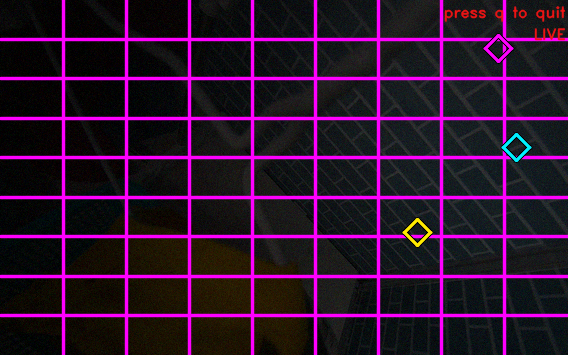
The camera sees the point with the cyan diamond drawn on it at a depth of 35.8 cm.
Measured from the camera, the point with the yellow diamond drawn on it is 54.5 cm away.
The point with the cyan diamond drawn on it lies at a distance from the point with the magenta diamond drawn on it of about 16.5 cm.
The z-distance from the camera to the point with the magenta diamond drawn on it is 31.2 cm.
